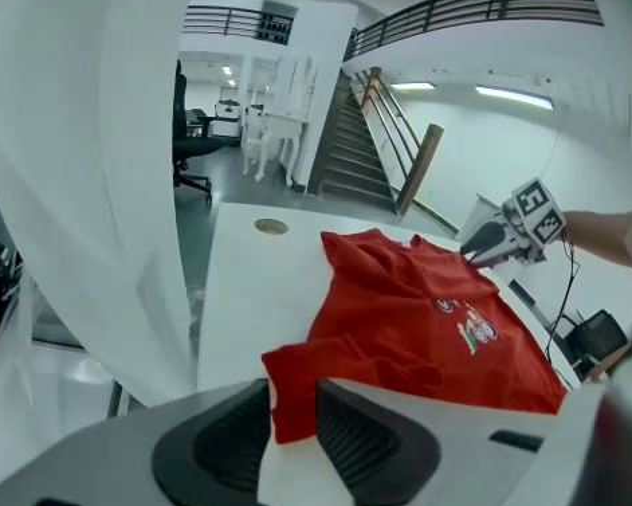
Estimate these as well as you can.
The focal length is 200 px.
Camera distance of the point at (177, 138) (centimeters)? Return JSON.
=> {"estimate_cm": 126.4}
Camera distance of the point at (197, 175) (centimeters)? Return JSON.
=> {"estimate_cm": 205.7}
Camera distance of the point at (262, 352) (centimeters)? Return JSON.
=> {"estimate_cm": 15.2}
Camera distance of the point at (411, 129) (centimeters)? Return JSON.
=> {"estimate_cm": 282.1}
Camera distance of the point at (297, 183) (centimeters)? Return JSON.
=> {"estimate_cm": 228.2}
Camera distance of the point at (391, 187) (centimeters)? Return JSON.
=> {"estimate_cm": 304.6}
